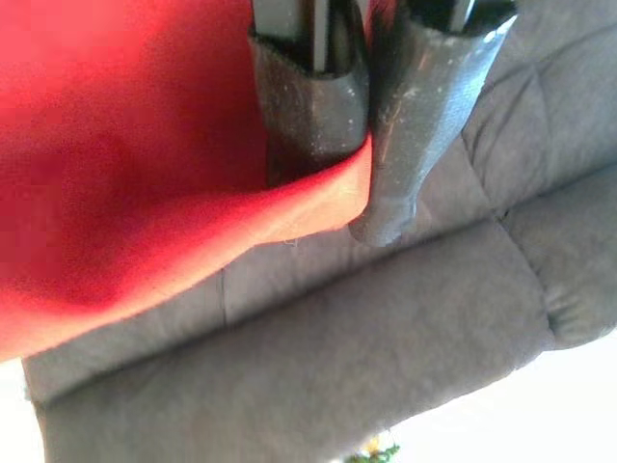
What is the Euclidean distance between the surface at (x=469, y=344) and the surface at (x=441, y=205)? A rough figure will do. That's roughly 20 centimetres.
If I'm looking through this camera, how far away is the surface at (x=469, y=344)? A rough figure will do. Depth: 49 centimetres.
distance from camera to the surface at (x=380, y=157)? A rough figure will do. Maybe 6 centimetres.
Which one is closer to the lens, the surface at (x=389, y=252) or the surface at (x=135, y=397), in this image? The surface at (x=135, y=397) is closer to the camera.
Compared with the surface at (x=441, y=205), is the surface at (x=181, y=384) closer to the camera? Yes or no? Yes.
